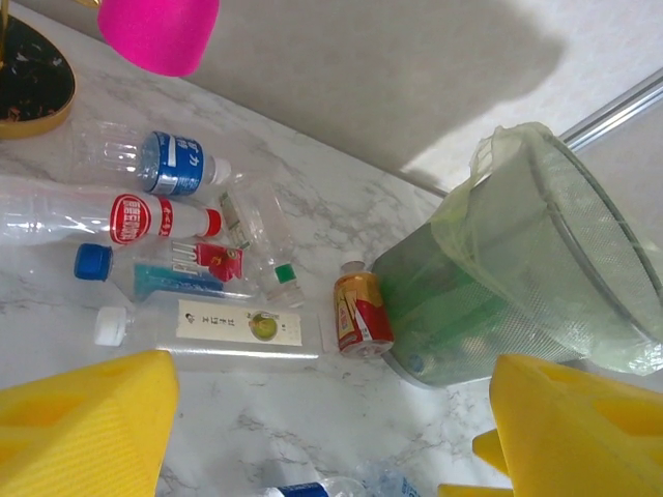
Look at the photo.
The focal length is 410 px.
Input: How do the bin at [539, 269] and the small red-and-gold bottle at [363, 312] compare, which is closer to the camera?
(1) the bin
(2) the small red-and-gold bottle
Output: 1
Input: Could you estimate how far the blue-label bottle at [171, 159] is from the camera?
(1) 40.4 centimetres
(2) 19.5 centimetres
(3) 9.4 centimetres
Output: 1
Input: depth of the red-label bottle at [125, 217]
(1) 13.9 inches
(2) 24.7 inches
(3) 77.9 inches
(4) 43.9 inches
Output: 1
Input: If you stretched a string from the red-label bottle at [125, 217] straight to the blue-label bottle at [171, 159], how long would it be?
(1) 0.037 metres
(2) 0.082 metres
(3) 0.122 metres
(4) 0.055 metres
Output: 2
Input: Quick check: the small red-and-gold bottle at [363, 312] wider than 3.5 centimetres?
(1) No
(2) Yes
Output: 2
